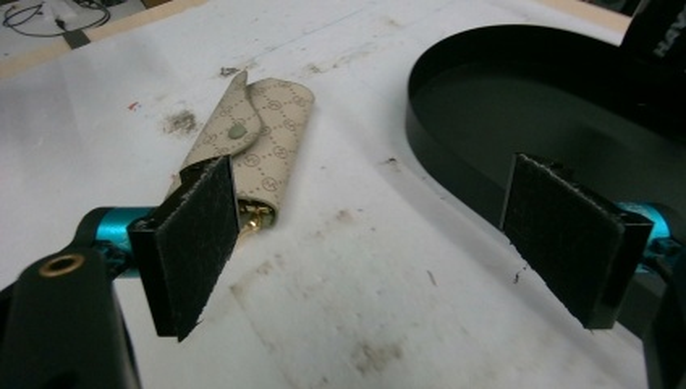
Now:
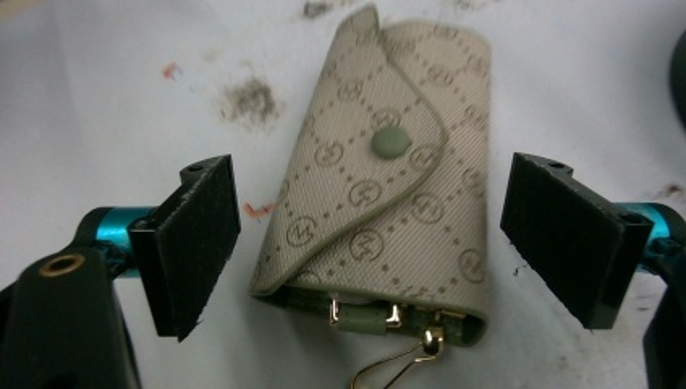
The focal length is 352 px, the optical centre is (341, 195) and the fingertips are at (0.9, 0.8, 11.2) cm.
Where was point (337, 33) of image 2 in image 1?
[230, 84]
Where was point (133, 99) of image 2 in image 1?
[108, 122]
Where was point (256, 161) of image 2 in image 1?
[181, 153]
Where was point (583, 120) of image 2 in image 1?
[359, 130]
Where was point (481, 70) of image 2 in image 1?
[301, 103]
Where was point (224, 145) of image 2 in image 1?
[163, 146]
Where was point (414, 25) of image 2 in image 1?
[269, 80]
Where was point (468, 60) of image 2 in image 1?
[293, 98]
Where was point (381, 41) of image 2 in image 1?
[246, 88]
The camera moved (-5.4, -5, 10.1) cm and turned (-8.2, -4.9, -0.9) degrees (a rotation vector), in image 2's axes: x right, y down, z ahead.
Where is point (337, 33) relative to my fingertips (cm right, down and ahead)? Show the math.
Same point in image 1: (230, 84)
Lens distortion: small
Without the rotation = (230, 84) rotated by (8.2, 4.9, 0.9) degrees = (259, 27)
Disparity in x = 259 - 337 = -78 px
Pixels from centre = 259 - 341 = -82 px
Depth = (focal length · move right - pixels from centre · move ahead) / disparity = (352 · (-5.4) - (-82) · 10.1) / (-78) = (-1900.8 - (-828.2)) / (-78) = -1072.6 / (-78) = 13.8 cm
Right of the camera = (x - centre x) · depth / focal length = (337 - 341) · 13.8 / 352 = -0.2 cm
Down from the camera = (y - centre y) · depth / focal length = (33 - 195) · 13.8 / 352 = -6.4 cm
Offset = (right, down, depth) - fingertips = (-0.2, -6.4, 13.8) - (0.9, 0.8, 11.2) = (-1.1, -7.2, 2.6) cm
Between the fingers? no
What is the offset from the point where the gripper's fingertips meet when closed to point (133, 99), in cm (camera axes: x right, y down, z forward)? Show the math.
Same point in image 1: (108, 122)
Lens distortion: small
Without the rotation = (108, 122) rotated by (8.2, 4.9, 0.9) degrees = (142, 69)
Disparity in y = 69 - 99 = -30 px
Pixels from centre = 69 - 195 = -126 px
Depth = (focal length · move down - pixels from centre · move ahead) / disparity = (352 · (-5) - (-126) · 10.1) / (-30) = (-1760 - (-1272.6)) / (-30) = -487.4 / (-30) = 16.2 cm
Right of the camera = (x - centre x) · depth / focal length = (133 - 341) · 16.2 / 352 = -9.6 cm
Down from the camera = (y - centre y) · depth / focal length = (99 - 195) · 16.2 / 352 = -4.4 cm
Offset = (right, down, depth) - fingertips = (-9.6, -4.4, 16.2) - (0.9, 0.8, 11.2) = (-10.5, -5.2, 5.0) cm
Between the fingers? no
